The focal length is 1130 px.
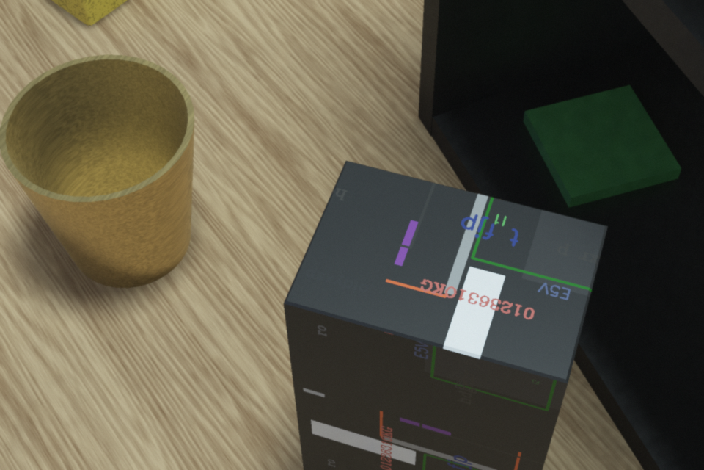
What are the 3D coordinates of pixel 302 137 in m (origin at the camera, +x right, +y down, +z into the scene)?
(-0.028, -0.054, 0.630)

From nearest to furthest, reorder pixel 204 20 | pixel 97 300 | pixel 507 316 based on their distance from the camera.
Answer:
pixel 507 316 < pixel 97 300 < pixel 204 20

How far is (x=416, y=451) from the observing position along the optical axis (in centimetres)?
41.5

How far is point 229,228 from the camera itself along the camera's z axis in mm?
595

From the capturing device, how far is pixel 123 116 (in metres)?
0.569

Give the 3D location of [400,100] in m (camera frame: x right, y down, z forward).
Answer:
(0.027, -0.077, 0.645)

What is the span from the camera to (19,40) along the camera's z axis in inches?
26.72

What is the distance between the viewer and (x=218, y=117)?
2.100 ft

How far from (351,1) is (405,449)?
14.01 inches

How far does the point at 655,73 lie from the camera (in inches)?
24.92

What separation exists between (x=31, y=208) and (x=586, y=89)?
0.310m

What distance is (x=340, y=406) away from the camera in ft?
1.333

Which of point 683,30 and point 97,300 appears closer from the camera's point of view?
point 683,30

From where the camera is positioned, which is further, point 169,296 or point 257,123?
point 257,123

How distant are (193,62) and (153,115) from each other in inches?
4.40

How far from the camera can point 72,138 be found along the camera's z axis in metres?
0.567

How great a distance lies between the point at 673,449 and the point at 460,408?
0.547 ft
